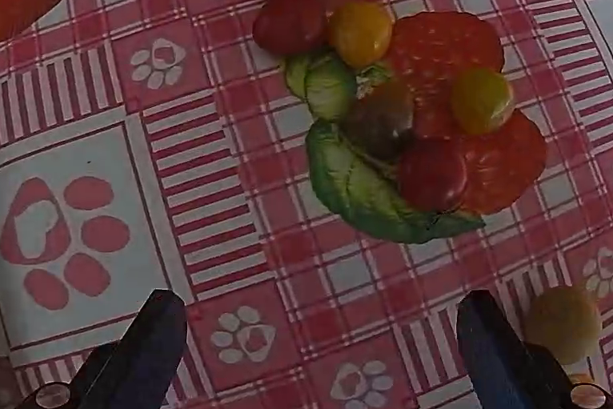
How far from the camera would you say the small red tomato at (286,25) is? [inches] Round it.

Approximately 6 inches

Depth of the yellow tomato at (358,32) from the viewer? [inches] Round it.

Approximately 6 inches

